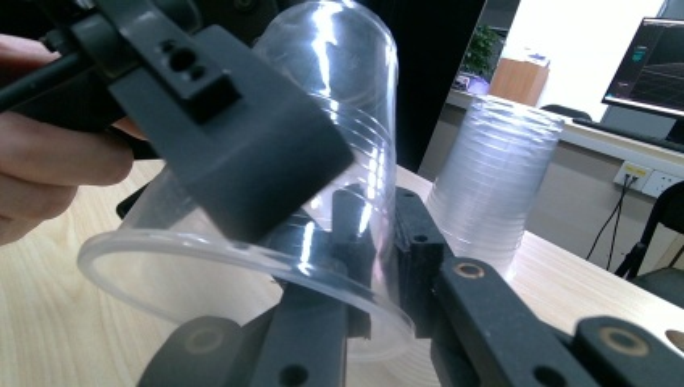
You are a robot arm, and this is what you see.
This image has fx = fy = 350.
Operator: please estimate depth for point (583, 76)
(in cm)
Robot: 280.9
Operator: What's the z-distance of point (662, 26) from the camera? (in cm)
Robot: 132.6
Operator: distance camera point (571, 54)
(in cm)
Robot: 284.7
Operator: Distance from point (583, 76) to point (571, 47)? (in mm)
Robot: 259
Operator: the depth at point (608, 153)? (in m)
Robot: 1.232
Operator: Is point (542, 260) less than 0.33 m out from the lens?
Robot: nope
